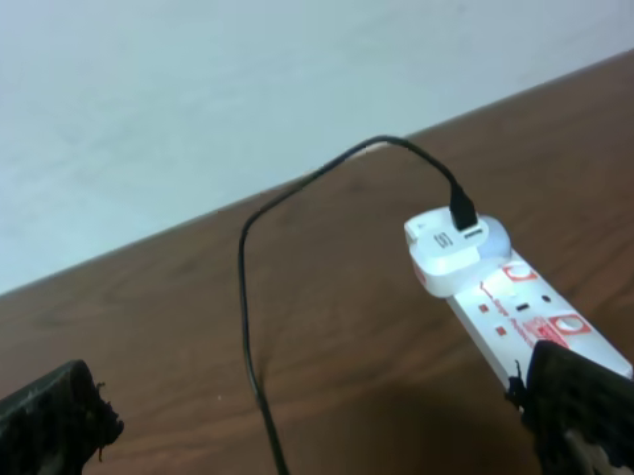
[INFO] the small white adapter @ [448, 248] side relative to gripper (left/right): right
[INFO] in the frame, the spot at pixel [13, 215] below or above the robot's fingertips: above
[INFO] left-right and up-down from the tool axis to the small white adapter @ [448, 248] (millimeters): right 107, then down 66
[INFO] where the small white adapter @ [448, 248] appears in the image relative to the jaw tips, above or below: above
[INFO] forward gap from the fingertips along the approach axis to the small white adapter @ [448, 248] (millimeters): 207
